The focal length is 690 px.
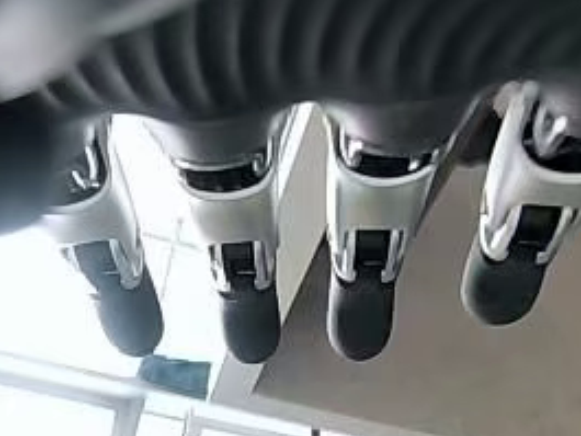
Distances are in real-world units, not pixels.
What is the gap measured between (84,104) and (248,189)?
5.6 cm

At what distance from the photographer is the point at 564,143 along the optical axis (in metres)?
0.110

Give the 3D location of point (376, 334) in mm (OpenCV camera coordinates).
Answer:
(22, 30, 175)

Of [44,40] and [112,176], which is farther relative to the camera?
[112,176]

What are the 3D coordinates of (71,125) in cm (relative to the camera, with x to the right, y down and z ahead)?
(-2.3, -1.0, 7.5)

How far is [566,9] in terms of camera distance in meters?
0.073

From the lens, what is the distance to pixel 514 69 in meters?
0.078

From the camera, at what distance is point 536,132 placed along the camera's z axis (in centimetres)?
11.3

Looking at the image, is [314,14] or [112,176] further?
[112,176]

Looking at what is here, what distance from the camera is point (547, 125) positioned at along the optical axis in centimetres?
10.7

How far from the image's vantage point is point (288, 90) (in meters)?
0.075

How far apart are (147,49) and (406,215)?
89 mm

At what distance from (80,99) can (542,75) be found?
49 millimetres

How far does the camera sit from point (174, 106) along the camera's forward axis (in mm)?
73

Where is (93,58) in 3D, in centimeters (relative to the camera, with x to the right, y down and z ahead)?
(-1.8, -1.4, 6.6)

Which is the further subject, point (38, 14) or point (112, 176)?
point (112, 176)

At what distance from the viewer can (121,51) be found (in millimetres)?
66

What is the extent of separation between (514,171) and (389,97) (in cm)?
5.6

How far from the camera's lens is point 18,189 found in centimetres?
7.2
